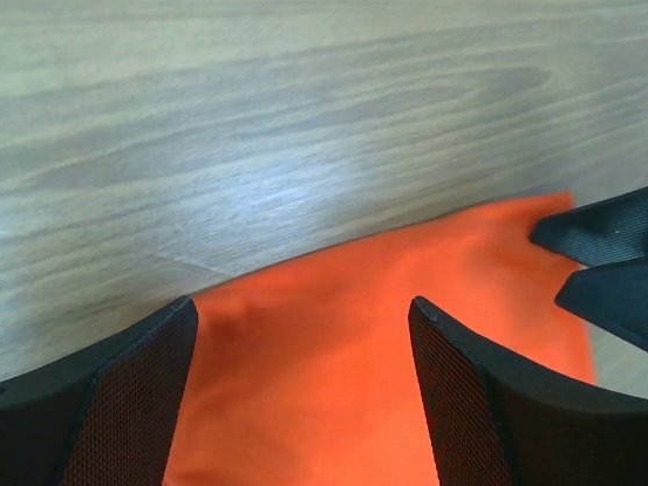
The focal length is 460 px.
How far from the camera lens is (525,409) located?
2.57 inches

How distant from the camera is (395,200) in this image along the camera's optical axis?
224 mm

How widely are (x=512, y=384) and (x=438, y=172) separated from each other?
6.80 inches

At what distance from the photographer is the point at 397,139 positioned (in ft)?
0.733

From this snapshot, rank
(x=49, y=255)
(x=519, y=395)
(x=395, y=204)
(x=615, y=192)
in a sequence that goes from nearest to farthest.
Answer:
1. (x=519, y=395)
2. (x=49, y=255)
3. (x=395, y=204)
4. (x=615, y=192)

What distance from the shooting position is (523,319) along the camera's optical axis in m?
0.235

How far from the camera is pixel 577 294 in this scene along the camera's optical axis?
148 millimetres

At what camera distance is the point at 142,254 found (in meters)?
0.170

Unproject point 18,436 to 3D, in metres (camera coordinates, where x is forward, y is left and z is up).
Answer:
(0.062, 0.042, -0.027)

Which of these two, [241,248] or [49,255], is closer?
[49,255]

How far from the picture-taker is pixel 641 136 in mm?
323

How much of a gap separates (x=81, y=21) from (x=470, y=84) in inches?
7.26

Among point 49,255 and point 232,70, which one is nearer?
point 49,255

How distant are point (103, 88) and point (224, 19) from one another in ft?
0.181

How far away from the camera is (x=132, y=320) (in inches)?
6.65

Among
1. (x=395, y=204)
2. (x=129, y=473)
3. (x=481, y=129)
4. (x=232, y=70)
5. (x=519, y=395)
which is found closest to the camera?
(x=519, y=395)

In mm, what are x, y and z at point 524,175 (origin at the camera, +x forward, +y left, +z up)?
(267, -116, 39)

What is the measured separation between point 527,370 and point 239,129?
0.468 feet

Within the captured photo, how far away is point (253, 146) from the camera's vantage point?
18.9 centimetres

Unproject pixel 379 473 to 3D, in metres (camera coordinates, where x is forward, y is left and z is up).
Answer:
(0.191, -0.023, -0.097)

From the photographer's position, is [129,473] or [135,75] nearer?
[129,473]

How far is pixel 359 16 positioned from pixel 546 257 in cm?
15.3

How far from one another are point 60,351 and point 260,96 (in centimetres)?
12.3
